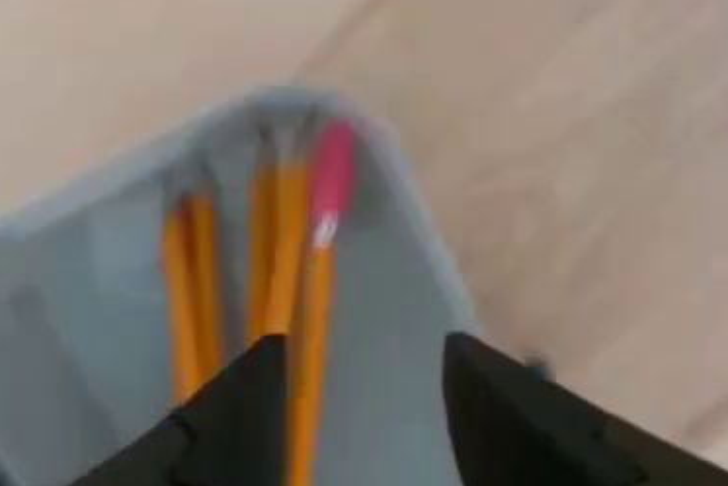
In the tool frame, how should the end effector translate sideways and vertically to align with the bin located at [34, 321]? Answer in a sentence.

Shift 10.1 cm to the left and 3.5 cm down.

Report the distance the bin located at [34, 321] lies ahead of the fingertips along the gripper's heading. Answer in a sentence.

That'd be 8.9 cm.

